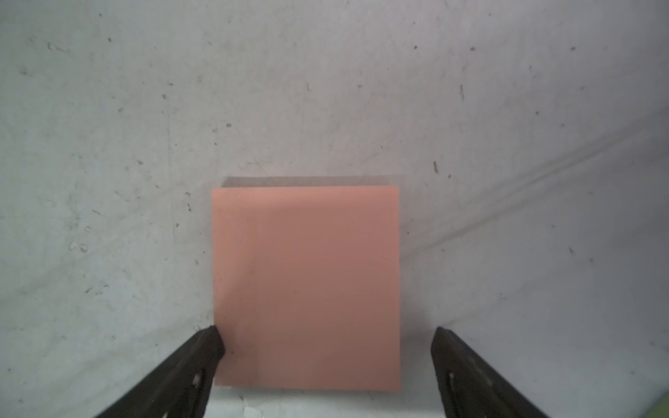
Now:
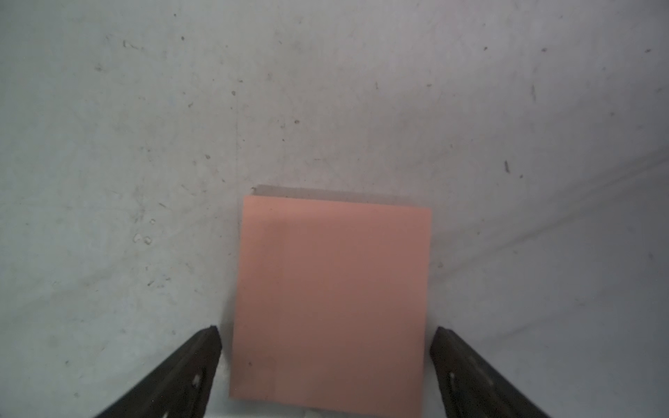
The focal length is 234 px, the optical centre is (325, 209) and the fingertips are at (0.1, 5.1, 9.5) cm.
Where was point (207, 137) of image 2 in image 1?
[139, 142]
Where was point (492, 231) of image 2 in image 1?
[422, 231]
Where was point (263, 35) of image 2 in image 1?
[192, 35]
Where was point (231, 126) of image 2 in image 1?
[163, 131]
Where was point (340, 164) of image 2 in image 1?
[273, 167]
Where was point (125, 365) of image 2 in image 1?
[67, 371]
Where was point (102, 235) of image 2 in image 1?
[37, 244]
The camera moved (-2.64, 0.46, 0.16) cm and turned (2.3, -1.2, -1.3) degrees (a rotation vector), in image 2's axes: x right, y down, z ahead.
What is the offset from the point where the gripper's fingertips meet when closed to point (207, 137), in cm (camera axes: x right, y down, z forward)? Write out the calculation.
Same point in image 1: (139, 142)
Lens distortion: small
With the camera's turn undone = (139, 142) rotated by (-2.3, 1.2, 1.3) degrees = (150, 149)
Shift in x = 150 - 207 = -57 px
Pixels from centre = 150 - 325 = -175 px
Depth = (focal length · move right - pixels from centre · move ahead) / shift = (234 · (-2.64) - (-175) · 0.16) / (-57) = (-617.76 - (-28)) / (-57) = -589.76 / (-57) = 10.3 cm
Right of the camera ≈ -5.2 cm
Down from the camera ≈ -3.0 cm
From the fingertips = (right, down, depth) - fingertips = (-5.2, -3.0, 10.3) - (0.1, 5.1, 9.5) = (-5.3, -8.1, 0.8) cm
Between the fingers? no
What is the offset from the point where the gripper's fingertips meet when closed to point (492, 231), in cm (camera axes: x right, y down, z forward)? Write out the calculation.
Same point in image 1: (422, 231)
Lens distortion: small
With the camera's turn undone = (422, 231) rotated by (-2.3, 1.2, 1.3) degrees = (428, 243)
Shift in x = 428 - 492 = -64 px
Pixels from centre = 428 - 325 = 103 px
Depth = (focal length · move right - pixels from centre · move ahead) / shift = (234 · (-2.64) - 103 · 0.16) / (-64) = (-617.76 - 16.48) / (-64) = -634.24 / (-64) = 9.9 cm
Right of the camera = (x - centre x) · depth / focal length = (492 - 325) · 9.9 / 234 = 7.1 cm
Down from the camera = (y - centre y) · depth / focal length = (231 - 209) · 9.9 / 234 = 0.9 cm
From the fingertips = (right, down, depth) - fingertips = (7.1, 0.9, 9.9) - (0.1, 5.1, 9.5) = (7.0, -4.2, 0.4) cm
Between the fingers? no
